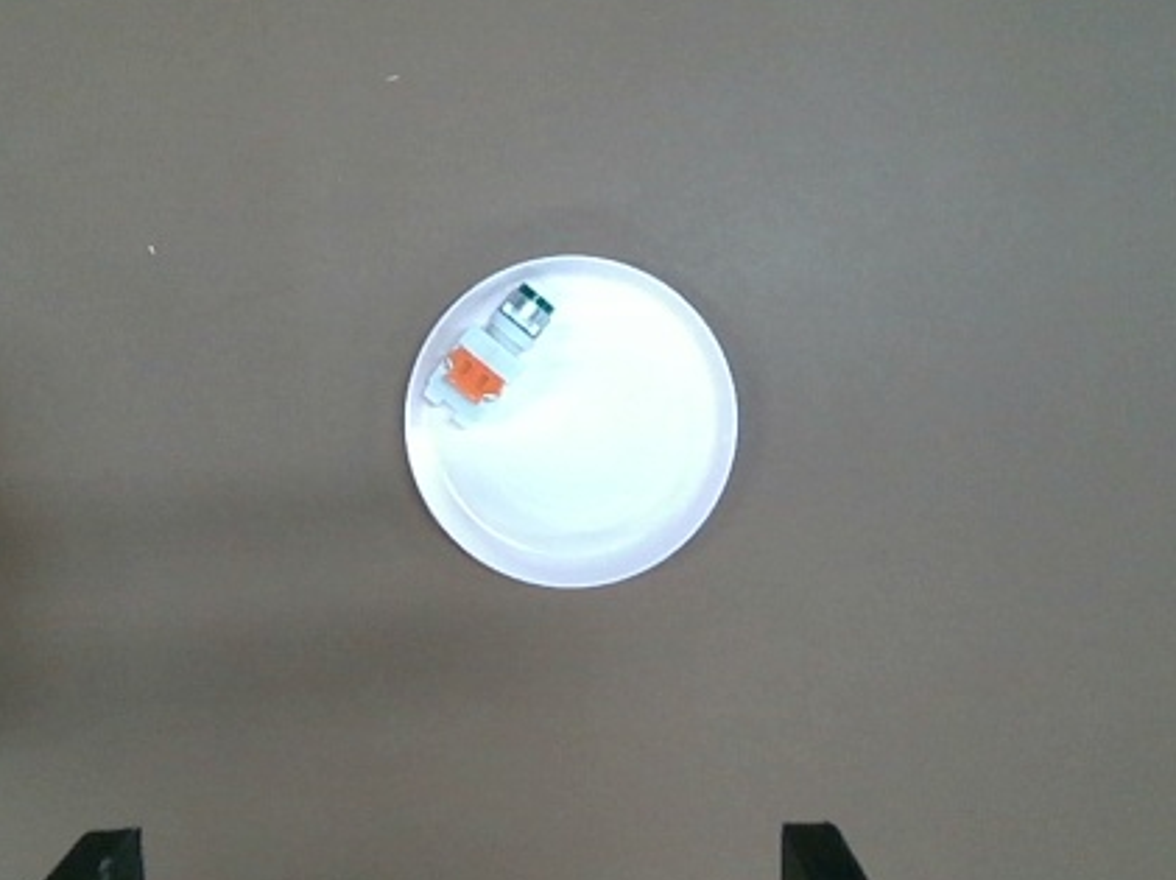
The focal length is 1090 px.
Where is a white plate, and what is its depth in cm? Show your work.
Pixel: (599, 465)
Endpoints: (454, 305), (689, 540)
Size in the image = √((689 − 454)² + (540 − 305)²) = 332 px
Real size ≈ 18.5 cm
Depth = focal length × real size ÷ size in the image = 1090 × 18.5 ÷ 332 = 60.7 cm
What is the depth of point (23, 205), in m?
0.613
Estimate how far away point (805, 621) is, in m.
0.625
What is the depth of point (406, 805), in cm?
64.0
